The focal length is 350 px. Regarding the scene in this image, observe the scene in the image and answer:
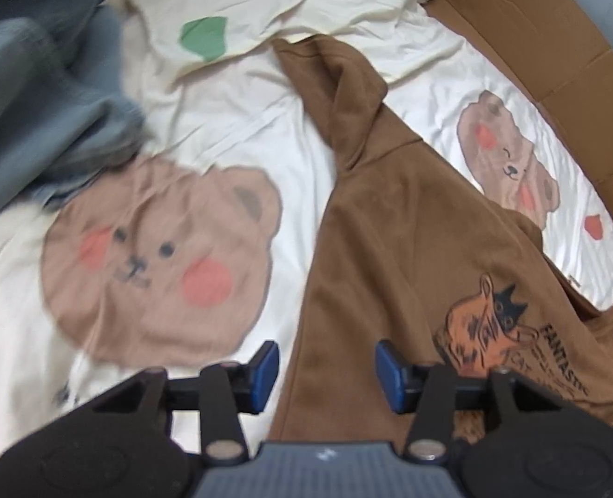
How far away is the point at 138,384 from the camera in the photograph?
8.3 centimetres

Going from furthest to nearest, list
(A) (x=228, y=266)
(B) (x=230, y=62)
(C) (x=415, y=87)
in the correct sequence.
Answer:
(C) (x=415, y=87) → (B) (x=230, y=62) → (A) (x=228, y=266)

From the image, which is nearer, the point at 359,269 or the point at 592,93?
the point at 359,269

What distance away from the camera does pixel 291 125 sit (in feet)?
1.037

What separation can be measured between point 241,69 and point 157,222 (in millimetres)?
177

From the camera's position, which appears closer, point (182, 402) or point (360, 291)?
point (182, 402)

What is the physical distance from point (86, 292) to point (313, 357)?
0.590 feet

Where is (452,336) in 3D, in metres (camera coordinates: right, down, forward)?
(0.130, 0.077, 0.279)

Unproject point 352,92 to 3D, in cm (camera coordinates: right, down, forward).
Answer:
(4.1, -14.7, 29.6)

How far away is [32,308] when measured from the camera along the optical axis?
196 millimetres

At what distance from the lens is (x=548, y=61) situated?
1.533 ft

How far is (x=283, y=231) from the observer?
28.7 cm

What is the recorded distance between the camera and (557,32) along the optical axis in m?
0.415

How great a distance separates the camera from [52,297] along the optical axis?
206mm

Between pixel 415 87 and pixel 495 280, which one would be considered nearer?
pixel 495 280

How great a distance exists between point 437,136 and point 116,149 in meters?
0.340

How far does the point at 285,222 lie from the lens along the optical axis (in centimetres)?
29.0

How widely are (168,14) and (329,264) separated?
1.053ft

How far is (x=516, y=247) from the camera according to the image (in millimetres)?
301

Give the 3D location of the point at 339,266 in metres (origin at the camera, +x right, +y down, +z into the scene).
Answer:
(0.026, 0.014, 0.272)

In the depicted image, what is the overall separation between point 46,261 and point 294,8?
1.238 ft

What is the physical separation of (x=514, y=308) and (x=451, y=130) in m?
0.227

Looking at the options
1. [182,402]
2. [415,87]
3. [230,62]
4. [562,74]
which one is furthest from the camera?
[562,74]
